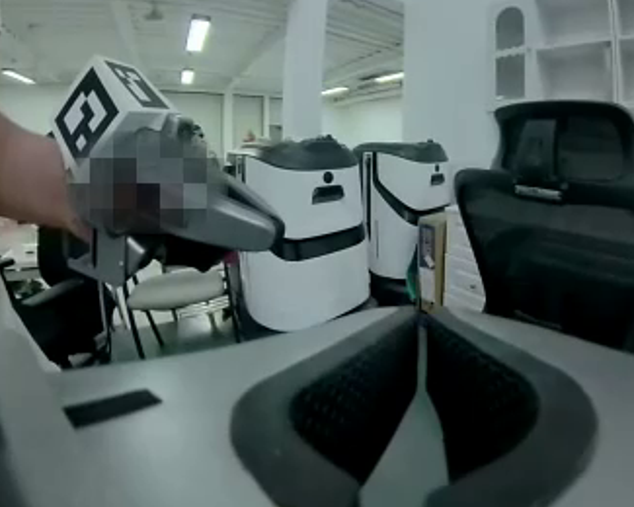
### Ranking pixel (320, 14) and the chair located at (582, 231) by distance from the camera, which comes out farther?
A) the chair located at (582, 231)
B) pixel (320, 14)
B) pixel (320, 14)

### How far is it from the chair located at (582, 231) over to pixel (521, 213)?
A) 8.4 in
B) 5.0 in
B) 5.0 in

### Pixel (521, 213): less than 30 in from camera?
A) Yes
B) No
A) Yes

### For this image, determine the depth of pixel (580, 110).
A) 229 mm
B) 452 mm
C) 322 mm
C) 322 mm

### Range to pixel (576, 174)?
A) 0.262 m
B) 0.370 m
B) 0.370 m

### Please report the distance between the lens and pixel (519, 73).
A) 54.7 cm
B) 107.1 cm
B) 107.1 cm

